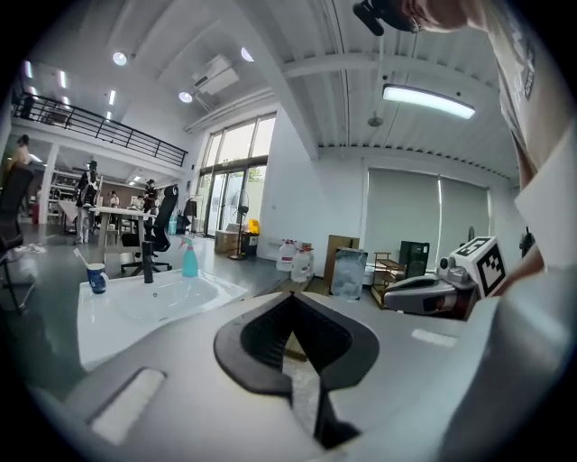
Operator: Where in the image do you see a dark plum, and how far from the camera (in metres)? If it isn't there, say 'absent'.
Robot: absent
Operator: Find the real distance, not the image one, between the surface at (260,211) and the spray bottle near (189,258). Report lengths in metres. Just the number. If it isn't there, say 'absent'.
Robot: 3.12
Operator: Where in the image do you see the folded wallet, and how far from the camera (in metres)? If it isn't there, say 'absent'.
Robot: absent
